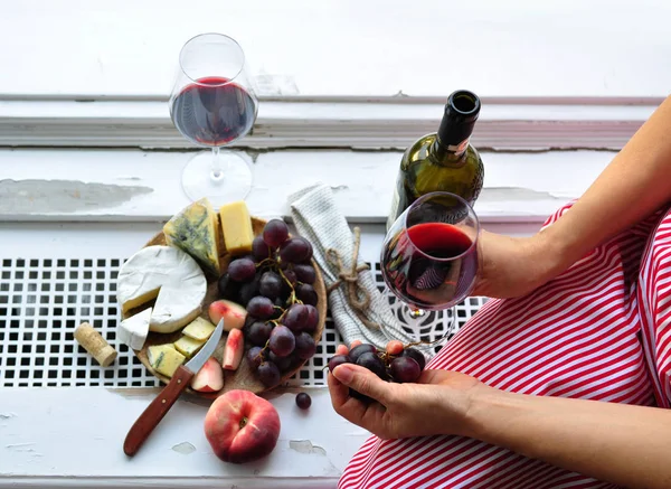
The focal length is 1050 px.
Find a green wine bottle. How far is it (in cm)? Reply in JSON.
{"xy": [442, 158], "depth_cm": 108.5}
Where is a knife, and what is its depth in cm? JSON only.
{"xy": [169, 394], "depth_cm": 112.5}
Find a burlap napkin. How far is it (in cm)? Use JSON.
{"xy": [339, 266], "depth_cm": 121.4}
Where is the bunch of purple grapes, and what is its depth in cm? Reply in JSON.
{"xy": [274, 300], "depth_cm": 116.6}
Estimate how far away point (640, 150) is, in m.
1.012
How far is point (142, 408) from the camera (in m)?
1.147
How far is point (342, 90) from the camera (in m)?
1.287
